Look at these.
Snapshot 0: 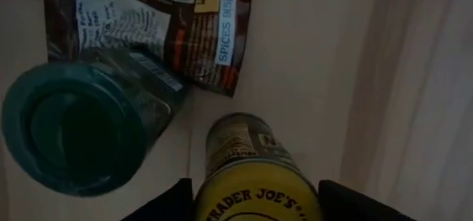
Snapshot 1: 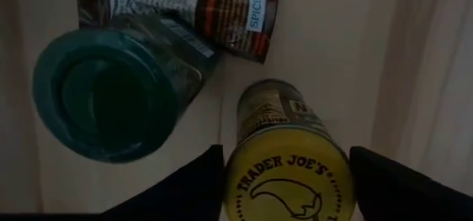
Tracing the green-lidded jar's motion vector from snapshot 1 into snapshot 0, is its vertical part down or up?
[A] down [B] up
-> [A] down
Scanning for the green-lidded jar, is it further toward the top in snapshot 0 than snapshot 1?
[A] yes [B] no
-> [B] no
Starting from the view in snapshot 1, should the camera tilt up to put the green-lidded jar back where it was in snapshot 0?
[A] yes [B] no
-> [A] yes
